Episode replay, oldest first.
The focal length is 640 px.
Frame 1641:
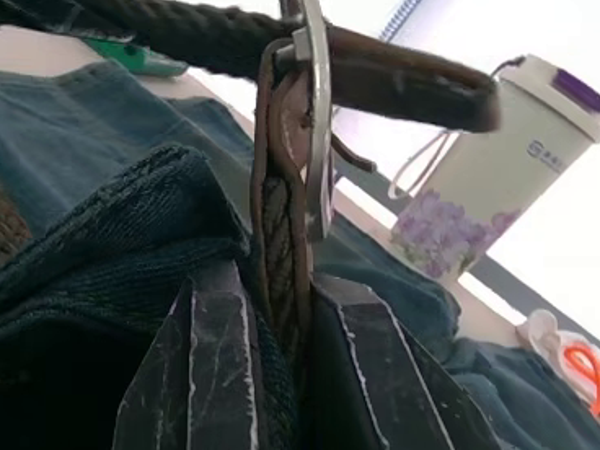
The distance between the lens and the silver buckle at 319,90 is 0.092 m.
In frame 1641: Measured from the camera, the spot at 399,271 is 0.440 m away.
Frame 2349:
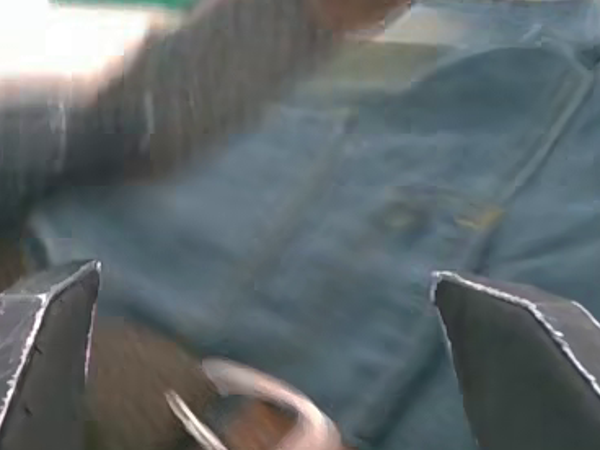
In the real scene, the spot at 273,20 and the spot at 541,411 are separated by 0.082 m, point to point.
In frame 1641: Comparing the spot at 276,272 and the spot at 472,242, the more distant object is the spot at 472,242.
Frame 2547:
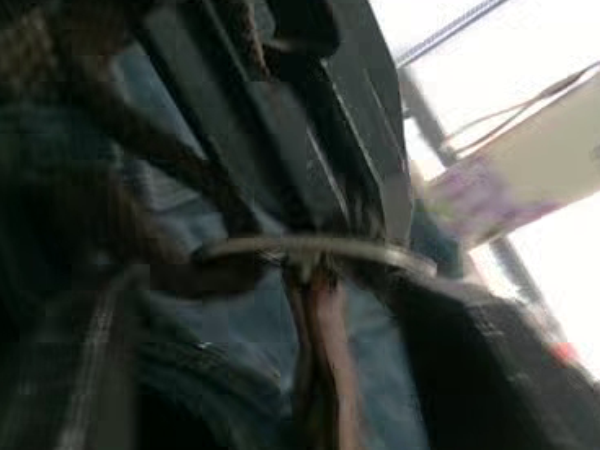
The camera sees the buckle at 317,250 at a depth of 0.110 m.
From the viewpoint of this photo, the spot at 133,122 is 0.113 m away.
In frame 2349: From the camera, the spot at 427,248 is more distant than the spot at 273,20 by 0.111 m.
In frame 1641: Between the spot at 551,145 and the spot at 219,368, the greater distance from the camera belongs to the spot at 551,145.
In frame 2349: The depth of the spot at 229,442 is 0.149 m.
